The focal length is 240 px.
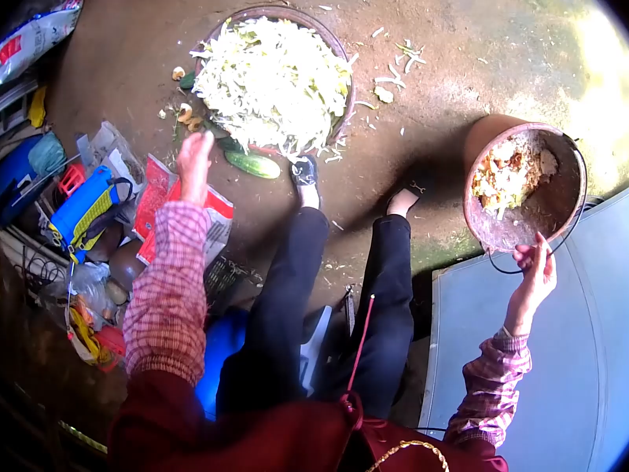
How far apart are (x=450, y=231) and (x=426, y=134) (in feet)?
1.19

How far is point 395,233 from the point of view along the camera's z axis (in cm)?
61.2

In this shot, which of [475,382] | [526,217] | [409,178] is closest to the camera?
[475,382]

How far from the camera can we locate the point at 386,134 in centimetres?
62.1

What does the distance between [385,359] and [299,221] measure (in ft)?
1.47

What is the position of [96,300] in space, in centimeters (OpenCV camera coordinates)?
(-134.0, 38.2, 100.3)

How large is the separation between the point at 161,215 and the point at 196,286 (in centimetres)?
12.0

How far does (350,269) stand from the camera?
3.504ft

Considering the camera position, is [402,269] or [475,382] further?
[402,269]

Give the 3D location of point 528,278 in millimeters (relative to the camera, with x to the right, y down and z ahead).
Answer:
(320, 60, 252)

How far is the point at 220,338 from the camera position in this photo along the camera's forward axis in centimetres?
127.3

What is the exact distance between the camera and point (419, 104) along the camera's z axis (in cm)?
52.4

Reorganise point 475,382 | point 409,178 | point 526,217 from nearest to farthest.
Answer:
point 475,382 → point 526,217 → point 409,178

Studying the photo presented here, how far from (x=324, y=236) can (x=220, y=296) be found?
84.3 cm

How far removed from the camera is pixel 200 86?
1.179ft

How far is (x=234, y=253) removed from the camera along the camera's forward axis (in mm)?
1237

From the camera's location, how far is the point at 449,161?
0.60m

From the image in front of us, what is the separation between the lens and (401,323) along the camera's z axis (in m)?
0.43

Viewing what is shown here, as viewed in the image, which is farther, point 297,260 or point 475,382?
point 297,260

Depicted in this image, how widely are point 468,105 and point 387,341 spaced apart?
1.968 feet

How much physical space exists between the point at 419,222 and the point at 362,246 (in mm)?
258

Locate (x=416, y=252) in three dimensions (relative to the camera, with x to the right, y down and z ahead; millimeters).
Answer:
(386, 59, 863)
